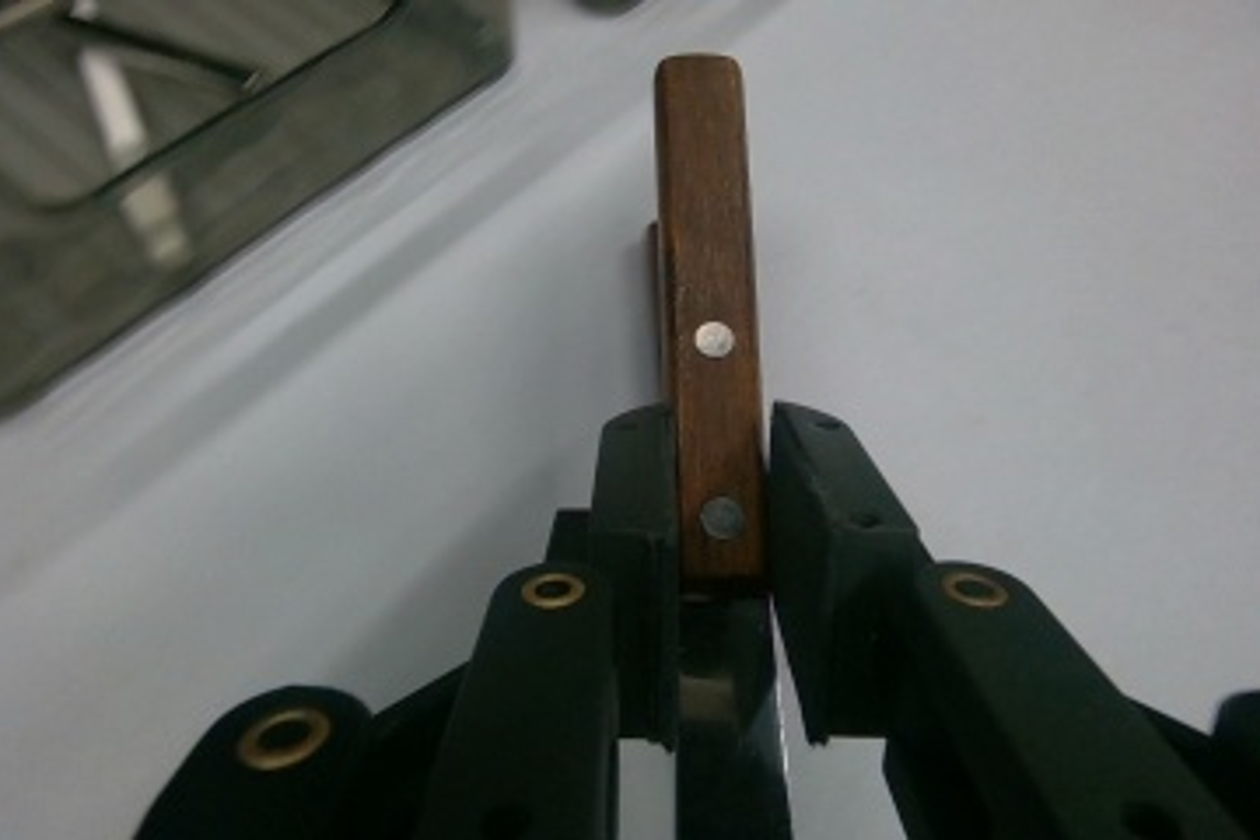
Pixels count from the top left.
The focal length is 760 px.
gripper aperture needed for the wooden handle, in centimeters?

In reality, the wooden handle is 1.1 cm wide.

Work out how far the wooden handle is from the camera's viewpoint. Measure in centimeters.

The distance between the lens and the wooden handle is 9.8 cm.

